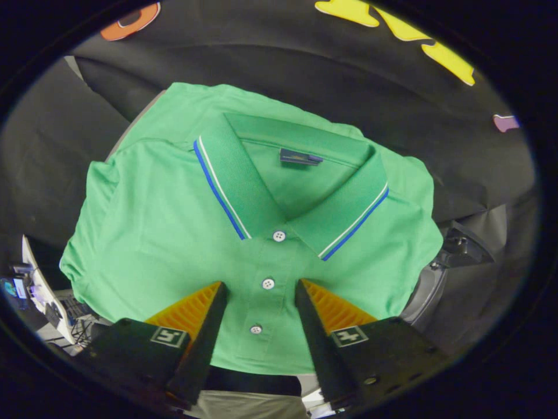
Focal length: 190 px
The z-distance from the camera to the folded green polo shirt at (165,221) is 13.0 centimetres.
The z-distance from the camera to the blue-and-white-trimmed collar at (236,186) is 13.6 centimetres.
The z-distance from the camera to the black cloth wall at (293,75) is 39.1 centimetres.
